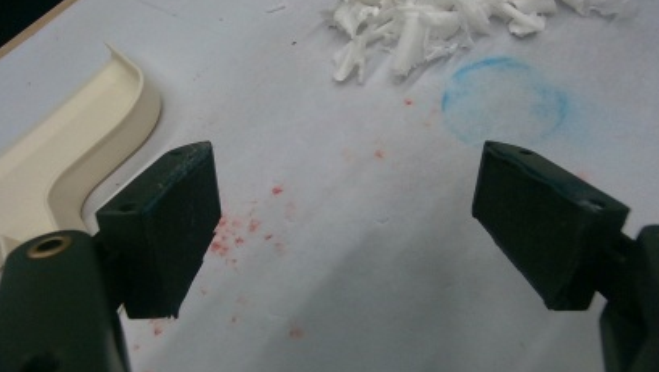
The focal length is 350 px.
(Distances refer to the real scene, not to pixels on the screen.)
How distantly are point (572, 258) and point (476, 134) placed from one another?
7.6cm

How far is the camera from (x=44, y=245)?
0.068 metres

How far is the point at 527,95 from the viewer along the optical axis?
0.138 metres

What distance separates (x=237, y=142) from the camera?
6.73 inches

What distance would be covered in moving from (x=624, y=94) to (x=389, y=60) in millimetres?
93

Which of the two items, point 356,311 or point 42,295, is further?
point 356,311

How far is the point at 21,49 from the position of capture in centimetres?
31.1

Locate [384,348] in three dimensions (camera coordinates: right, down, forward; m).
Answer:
(0.017, 0.050, 0.108)

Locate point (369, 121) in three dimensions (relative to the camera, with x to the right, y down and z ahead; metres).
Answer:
(0.018, -0.028, 0.154)

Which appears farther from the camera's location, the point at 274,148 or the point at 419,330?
the point at 274,148

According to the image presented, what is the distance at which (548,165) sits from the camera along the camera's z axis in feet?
0.268

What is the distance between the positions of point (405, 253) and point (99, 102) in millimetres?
217

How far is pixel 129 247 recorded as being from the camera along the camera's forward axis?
0.069m

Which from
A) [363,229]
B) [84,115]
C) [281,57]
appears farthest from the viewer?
[84,115]

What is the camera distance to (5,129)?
0.245 metres

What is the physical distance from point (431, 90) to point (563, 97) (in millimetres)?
50

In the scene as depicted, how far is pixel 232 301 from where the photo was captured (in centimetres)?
13.0

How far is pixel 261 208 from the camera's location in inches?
5.79

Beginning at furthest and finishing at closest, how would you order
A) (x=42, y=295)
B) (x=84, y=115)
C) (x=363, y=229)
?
(x=84, y=115), (x=363, y=229), (x=42, y=295)

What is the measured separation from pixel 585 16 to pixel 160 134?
212mm

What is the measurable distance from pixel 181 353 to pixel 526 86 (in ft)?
0.549

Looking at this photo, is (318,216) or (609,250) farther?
(318,216)

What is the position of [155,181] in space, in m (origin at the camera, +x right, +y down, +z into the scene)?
(-0.040, -0.001, 0.080)
